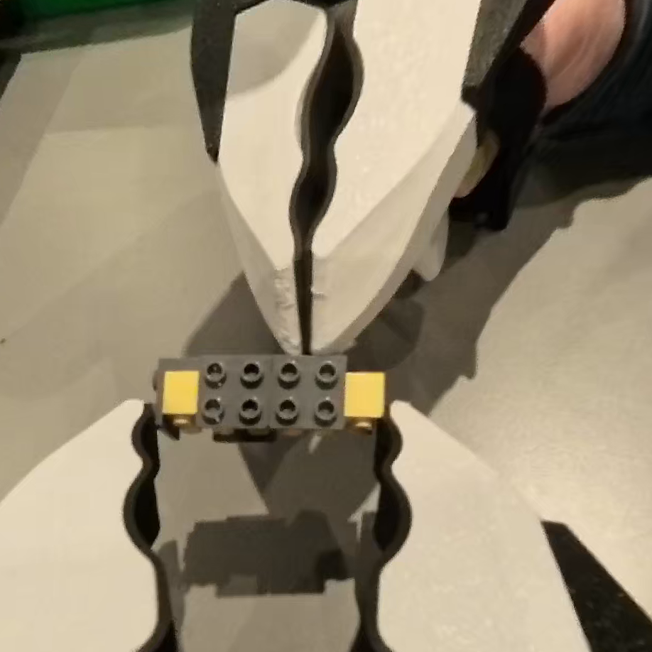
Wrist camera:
Of the spot at pixel [302, 62] and the spot at pixel [365, 265], the shallower in depth is the spot at pixel [365, 265].
From where the picture was taken, the spot at pixel [118, 449] is about 0.101 meters away.
In this photo, of the spot at pixel [634, 502] and the spot at pixel [501, 588], the more distant one is the spot at pixel [634, 502].
In this image, the depth of the spot at pixel [241, 8] is roughly 0.166 meters.
